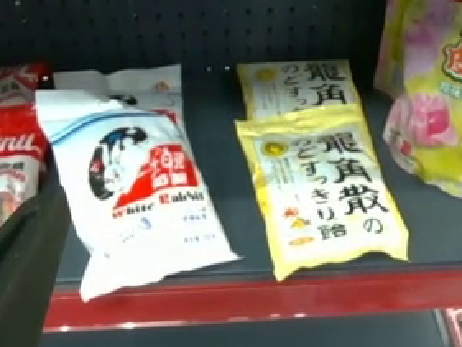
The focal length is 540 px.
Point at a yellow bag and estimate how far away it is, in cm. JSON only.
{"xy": [324, 198], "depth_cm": 48.8}
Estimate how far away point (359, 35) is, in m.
0.601
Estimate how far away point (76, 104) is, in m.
0.483
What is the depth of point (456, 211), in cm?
51.2
